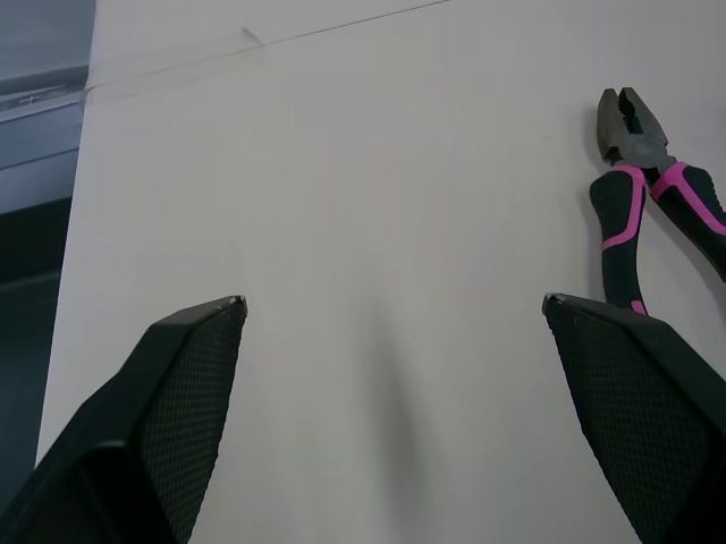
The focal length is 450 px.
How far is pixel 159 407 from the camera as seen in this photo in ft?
0.203

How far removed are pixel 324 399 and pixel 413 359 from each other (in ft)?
0.140

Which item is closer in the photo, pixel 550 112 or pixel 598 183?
pixel 598 183

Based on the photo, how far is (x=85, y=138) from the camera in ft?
1.032

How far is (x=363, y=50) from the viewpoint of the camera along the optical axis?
31.2cm

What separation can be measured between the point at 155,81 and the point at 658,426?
0.374m

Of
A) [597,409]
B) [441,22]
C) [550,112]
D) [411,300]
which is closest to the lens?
[597,409]

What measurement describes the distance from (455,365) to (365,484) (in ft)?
0.201

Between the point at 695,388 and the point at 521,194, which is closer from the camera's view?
the point at 695,388

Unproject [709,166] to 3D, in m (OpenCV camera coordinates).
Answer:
(0.177, -0.055, 0.224)

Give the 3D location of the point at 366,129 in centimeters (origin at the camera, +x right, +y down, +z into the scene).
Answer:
(0.3, -8.8, 27.2)

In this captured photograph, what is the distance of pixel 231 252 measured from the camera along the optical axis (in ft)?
0.798

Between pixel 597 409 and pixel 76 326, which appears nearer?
pixel 597 409

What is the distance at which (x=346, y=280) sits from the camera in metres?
0.222

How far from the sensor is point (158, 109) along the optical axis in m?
0.316

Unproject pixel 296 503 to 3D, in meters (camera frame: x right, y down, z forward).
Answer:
(-0.026, 0.092, 0.177)

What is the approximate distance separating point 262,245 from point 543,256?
0.144 m

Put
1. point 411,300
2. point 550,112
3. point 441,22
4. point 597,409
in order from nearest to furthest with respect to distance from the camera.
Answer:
point 597,409 < point 411,300 < point 550,112 < point 441,22

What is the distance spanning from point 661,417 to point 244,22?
1.275 ft

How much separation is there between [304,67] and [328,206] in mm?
129

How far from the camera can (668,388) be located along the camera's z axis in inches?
2.46

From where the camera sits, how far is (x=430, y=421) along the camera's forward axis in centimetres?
18.4

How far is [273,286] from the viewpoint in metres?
0.228
